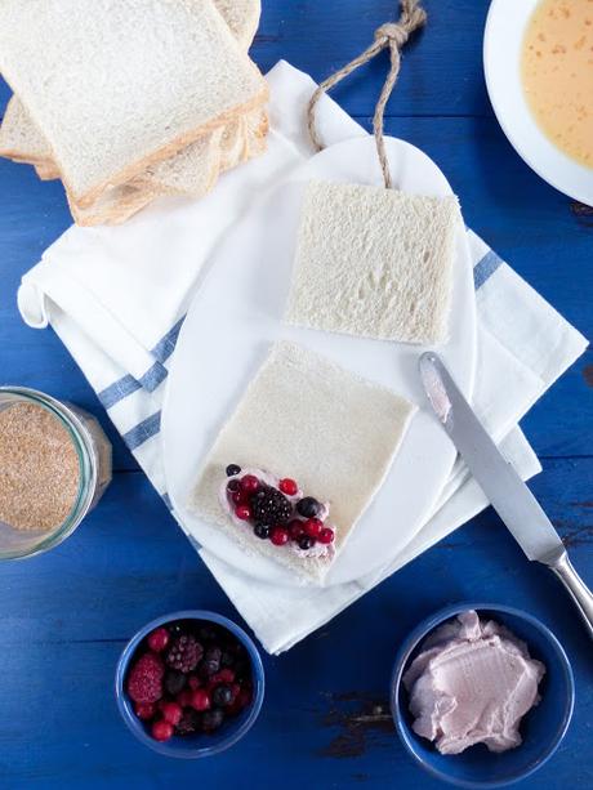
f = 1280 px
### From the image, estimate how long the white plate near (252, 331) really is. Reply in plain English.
At its longest, the white plate near (252, 331) measures roughly 26.4 cm.

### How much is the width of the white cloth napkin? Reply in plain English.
For the white cloth napkin, the width is 33.2 cm.

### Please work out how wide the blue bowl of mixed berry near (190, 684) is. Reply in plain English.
The real width of the blue bowl of mixed berry near (190, 684) is roughly 8.9 cm.

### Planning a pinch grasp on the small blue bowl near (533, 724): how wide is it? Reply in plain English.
The small blue bowl near (533, 724) measures 11.0 cm across.

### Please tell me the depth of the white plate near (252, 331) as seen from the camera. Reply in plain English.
The white plate near (252, 331) has a depth from the camera of 79.3 cm.

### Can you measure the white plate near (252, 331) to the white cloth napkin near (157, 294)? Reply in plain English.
Taking depth into account, the white plate near (252, 331) and the white cloth napkin near (157, 294) are 6.2 cm apart.

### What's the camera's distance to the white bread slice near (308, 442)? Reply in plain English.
The white bread slice near (308, 442) lies at roughly 77.7 cm from the camera.

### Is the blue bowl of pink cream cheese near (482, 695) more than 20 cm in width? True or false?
false

